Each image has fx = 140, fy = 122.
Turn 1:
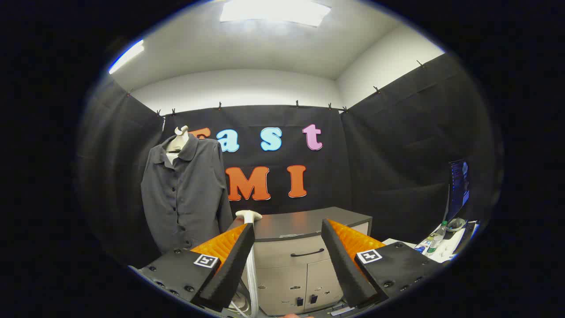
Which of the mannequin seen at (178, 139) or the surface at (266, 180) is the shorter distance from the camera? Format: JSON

{"result": "mannequin seen at (178, 139)"}

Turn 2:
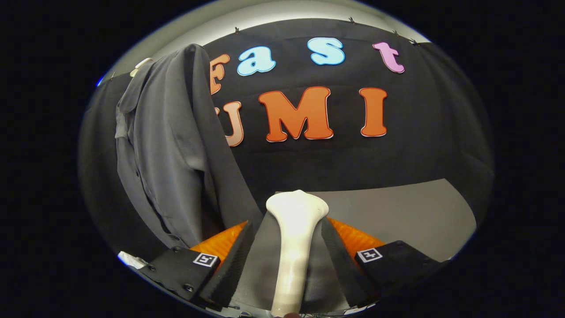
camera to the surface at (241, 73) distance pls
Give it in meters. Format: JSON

{"result_m": 0.7}

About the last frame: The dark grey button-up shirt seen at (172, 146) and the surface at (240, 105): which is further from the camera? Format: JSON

{"result": "surface at (240, 105)"}

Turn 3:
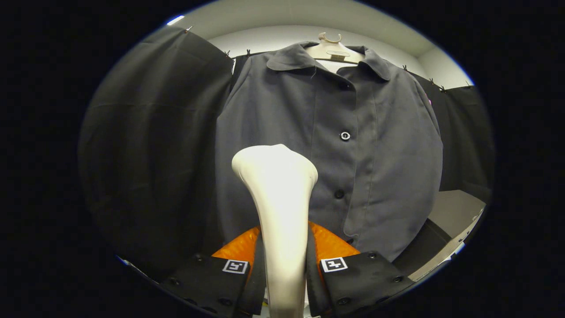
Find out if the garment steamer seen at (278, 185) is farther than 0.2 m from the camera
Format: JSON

{"result": false}

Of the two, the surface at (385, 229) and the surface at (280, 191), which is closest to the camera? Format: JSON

{"result": "surface at (280, 191)"}

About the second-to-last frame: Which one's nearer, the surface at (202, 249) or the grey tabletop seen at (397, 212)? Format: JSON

{"result": "surface at (202, 249)"}

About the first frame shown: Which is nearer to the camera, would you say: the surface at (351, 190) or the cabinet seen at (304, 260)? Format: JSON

{"result": "cabinet seen at (304, 260)"}

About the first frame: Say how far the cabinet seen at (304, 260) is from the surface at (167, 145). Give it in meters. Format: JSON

{"result_m": 0.9}

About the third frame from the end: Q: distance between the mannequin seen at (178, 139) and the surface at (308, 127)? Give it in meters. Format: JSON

{"result_m": 1.2}

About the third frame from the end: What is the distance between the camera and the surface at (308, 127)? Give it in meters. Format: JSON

{"result_m": 1.4}

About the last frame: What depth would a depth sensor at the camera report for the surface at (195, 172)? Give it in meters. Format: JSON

{"result_m": 0.7}

